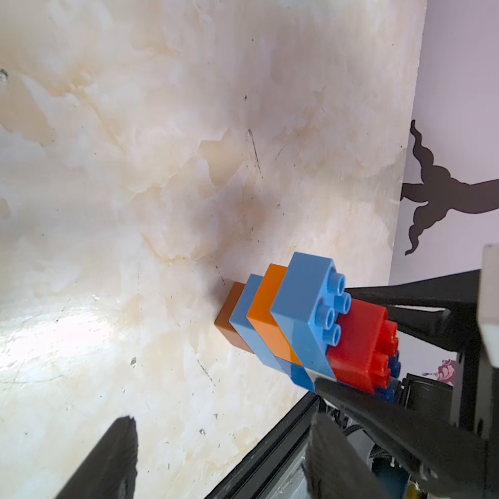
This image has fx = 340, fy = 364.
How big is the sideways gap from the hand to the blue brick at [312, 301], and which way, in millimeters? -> 40 mm to the right.
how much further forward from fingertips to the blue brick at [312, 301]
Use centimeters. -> Roughly 5.7 cm.
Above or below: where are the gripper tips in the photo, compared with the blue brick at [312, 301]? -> Below.
